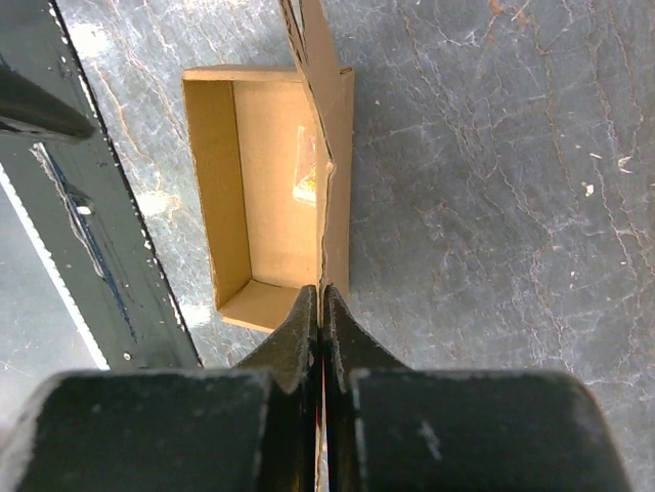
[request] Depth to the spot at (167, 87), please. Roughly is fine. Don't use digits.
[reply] thirty centimetres
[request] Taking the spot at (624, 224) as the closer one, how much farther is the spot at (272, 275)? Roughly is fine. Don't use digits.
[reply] seven centimetres
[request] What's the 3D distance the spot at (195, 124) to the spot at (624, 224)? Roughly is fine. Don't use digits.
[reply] thirty centimetres
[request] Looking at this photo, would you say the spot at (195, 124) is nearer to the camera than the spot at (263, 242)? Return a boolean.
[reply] true
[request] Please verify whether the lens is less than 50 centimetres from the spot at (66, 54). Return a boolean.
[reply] true
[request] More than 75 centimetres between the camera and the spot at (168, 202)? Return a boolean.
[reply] false
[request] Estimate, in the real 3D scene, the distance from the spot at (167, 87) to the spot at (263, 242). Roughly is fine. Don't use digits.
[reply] fourteen centimetres
